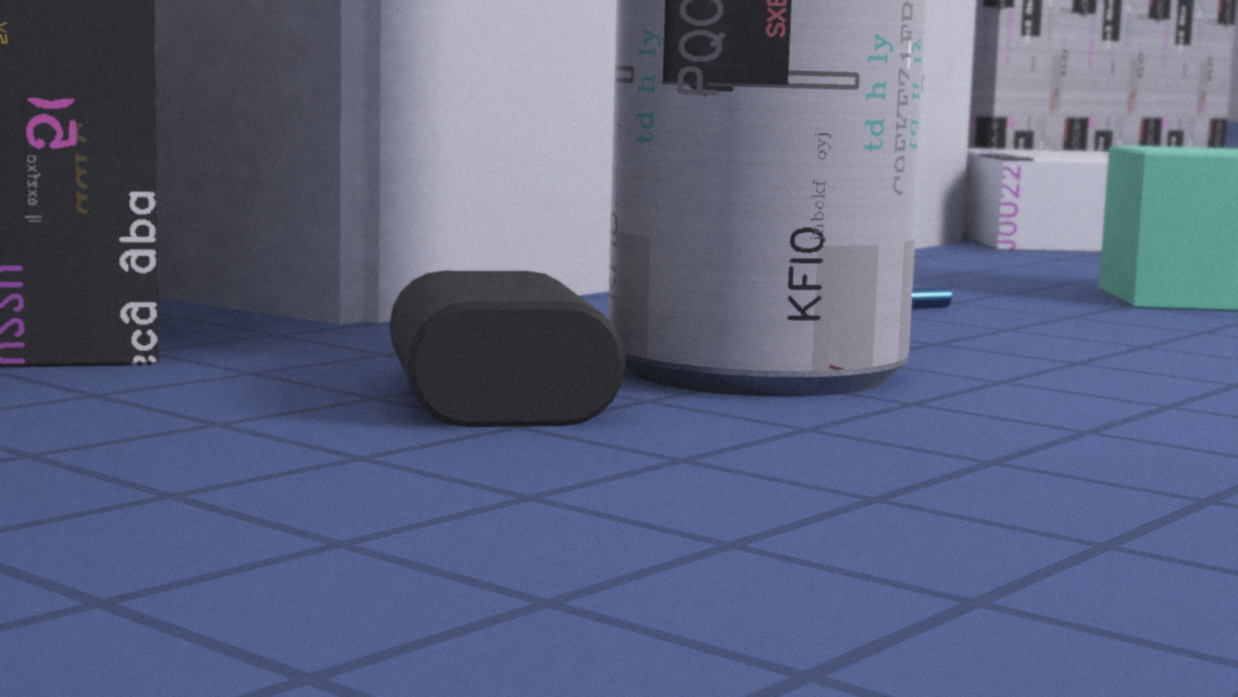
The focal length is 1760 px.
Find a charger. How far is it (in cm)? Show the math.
Pixel: (505, 349)
Edges: (394, 348), (622, 348)
Size in the image = 622 - 394 = 228 px
Physical size ≈ 3.5 cm
Depth = focal length * physical size / size in the image = 1760 * 3.5 / 228 = 27.0 cm
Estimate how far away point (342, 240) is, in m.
0.355
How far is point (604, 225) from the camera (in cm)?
42.0
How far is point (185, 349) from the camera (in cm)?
32.1
